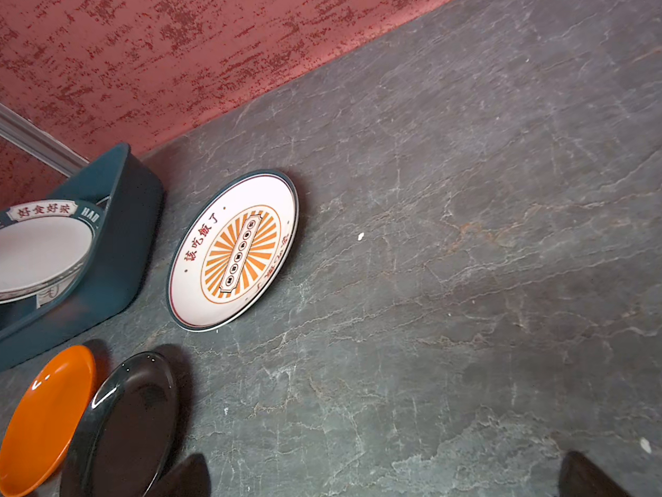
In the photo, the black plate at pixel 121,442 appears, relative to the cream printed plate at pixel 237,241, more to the left.
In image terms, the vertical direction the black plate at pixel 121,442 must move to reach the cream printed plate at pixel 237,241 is up.
